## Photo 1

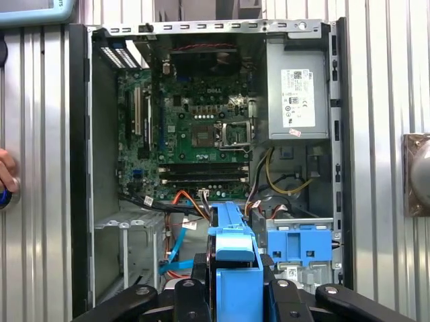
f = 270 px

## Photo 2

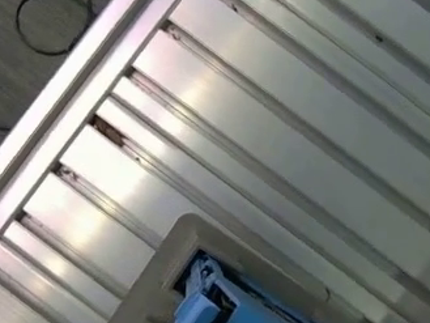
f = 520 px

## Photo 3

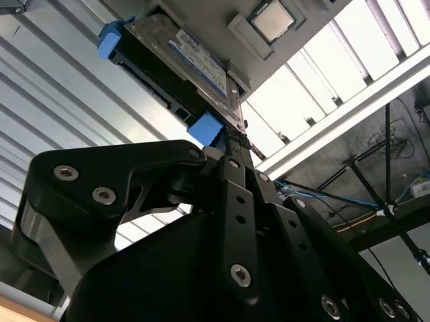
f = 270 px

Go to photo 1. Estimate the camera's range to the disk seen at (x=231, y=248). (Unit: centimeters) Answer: about 12.5 cm
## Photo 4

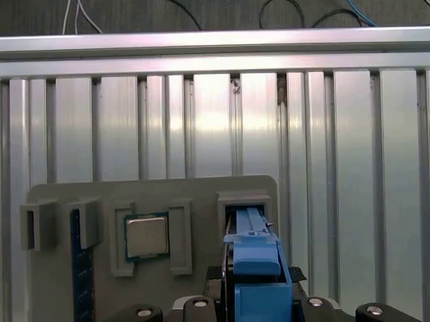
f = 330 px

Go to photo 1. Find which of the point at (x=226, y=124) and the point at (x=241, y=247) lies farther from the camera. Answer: the point at (x=226, y=124)
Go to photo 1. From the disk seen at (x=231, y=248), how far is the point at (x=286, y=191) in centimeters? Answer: about 33.9 cm
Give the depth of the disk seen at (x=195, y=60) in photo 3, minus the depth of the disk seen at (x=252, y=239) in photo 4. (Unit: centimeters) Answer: 7.0 cm
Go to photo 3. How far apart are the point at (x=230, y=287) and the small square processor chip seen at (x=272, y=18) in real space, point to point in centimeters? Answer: about 27.4 cm
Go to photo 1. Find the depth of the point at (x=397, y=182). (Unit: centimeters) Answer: about 50.9 cm
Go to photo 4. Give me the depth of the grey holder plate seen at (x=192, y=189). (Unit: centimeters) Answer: about 27.0 cm
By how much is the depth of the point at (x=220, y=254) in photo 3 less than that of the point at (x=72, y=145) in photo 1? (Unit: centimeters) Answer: 27.0 cm
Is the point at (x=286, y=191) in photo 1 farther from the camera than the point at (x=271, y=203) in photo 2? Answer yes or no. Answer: yes
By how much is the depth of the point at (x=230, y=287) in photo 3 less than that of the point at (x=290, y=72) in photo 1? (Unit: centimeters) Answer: 29.3 cm
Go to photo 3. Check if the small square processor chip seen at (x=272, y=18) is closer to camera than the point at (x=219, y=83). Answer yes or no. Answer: no
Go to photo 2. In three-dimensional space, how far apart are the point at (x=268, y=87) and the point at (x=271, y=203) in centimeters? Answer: about 7.8 cm
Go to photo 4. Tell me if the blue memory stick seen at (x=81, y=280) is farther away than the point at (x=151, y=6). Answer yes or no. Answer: no
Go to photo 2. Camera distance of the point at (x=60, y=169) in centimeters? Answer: about 35.2 cm
